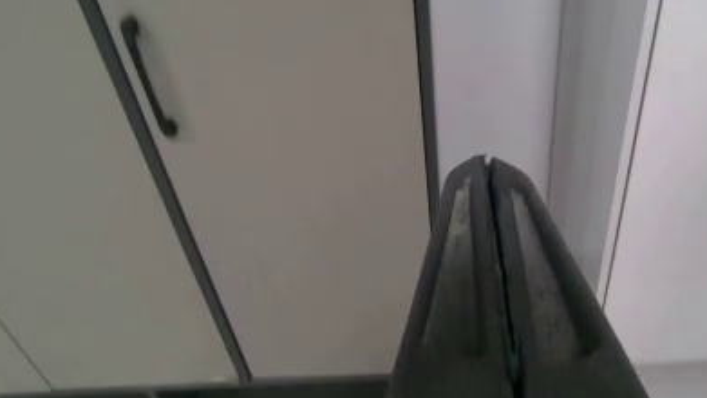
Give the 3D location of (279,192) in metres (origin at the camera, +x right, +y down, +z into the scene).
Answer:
(-0.071, -0.006, 0.609)

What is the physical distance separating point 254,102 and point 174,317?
32.0 centimetres

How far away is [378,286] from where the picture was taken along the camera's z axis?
2.247 ft

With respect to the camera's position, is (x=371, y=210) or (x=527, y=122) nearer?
(x=371, y=210)

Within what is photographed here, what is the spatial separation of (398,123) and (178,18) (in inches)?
8.02

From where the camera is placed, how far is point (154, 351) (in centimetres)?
78.2

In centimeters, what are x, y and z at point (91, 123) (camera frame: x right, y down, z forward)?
(-23.4, -6.8, 57.6)

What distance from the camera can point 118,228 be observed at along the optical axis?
25.77 inches

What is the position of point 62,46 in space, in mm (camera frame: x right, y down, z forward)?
(-239, -127, 531)

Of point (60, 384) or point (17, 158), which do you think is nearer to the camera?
point (17, 158)

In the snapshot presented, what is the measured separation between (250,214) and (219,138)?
94mm

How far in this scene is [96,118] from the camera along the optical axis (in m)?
0.571

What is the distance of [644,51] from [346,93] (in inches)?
10.42

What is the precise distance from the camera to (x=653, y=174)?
557 mm

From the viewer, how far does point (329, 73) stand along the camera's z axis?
1.718ft

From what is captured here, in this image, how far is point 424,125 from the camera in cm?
55.0

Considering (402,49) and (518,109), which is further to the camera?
(518,109)

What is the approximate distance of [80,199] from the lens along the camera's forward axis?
24.94 inches

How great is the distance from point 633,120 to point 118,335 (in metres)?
0.643

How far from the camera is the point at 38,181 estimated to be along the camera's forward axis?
62.3 centimetres

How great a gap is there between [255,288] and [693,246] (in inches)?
19.56
